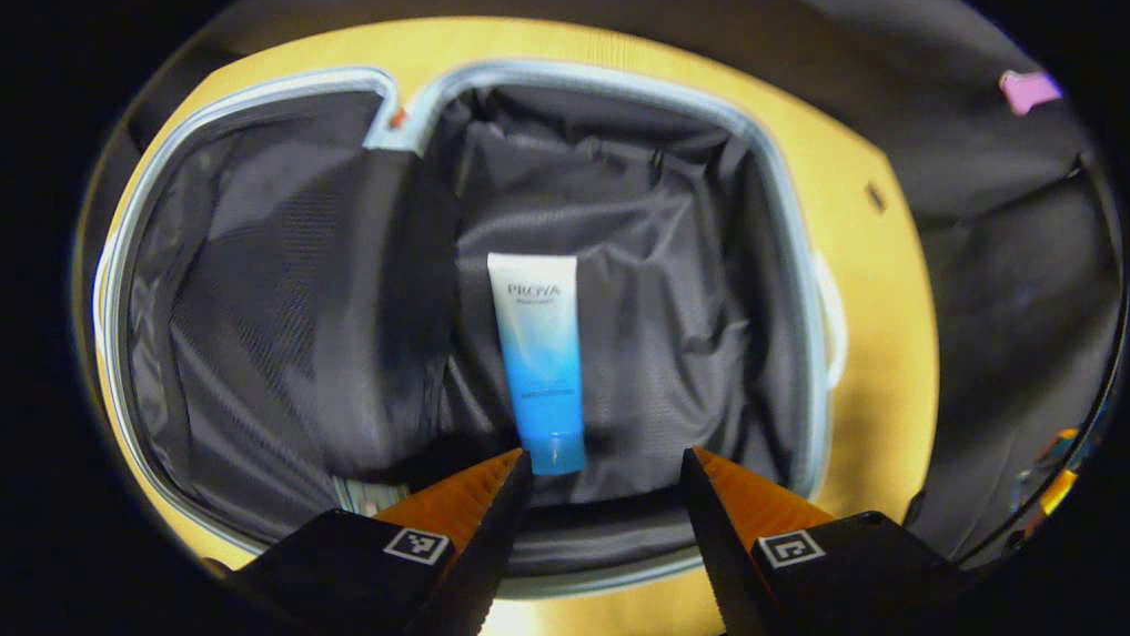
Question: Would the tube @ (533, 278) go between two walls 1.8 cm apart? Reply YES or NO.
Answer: NO

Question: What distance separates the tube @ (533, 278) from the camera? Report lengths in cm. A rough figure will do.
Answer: The camera sees the tube @ (533, 278) at a depth of 18 cm.

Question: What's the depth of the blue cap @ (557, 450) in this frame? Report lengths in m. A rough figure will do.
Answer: The estimated depth of the blue cap @ (557, 450) from the camera is 0.16 m.

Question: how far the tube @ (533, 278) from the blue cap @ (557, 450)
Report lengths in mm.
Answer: Measured in 3D, the distance from the tube @ (533, 278) to the blue cap @ (557, 450) is 98 mm.

